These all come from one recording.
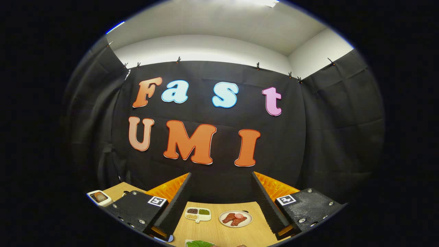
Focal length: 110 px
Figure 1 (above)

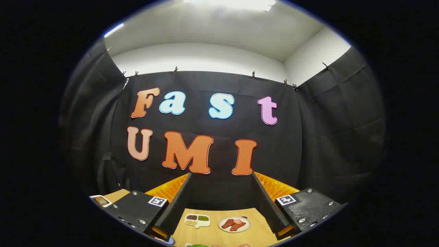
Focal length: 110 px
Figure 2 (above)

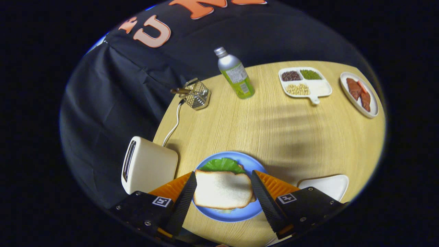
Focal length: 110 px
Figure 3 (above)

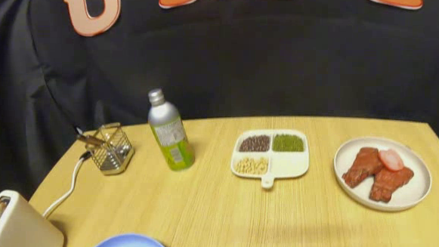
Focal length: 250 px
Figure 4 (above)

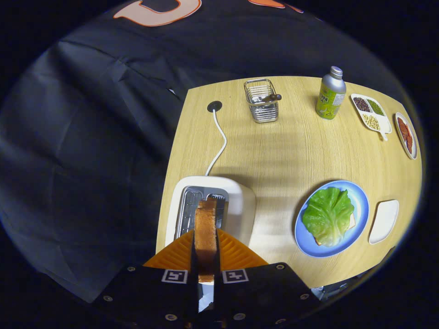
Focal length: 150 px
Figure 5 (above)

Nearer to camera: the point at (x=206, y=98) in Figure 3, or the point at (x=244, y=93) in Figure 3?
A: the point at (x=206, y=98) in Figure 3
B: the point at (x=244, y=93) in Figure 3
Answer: B
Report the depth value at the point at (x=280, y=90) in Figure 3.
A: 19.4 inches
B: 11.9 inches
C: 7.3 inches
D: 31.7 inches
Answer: B
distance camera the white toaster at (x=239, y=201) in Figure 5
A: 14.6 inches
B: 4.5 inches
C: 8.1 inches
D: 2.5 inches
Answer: C
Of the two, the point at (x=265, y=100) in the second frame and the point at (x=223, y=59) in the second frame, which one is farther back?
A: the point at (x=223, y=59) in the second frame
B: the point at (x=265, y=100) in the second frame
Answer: A
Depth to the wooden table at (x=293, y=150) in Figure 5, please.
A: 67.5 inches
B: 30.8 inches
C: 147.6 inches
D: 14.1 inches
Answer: D
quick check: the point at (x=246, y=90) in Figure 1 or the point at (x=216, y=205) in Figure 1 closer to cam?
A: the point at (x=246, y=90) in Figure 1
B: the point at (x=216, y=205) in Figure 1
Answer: B
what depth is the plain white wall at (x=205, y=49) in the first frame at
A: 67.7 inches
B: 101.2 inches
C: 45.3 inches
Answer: A
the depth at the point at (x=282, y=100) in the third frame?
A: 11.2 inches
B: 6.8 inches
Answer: A
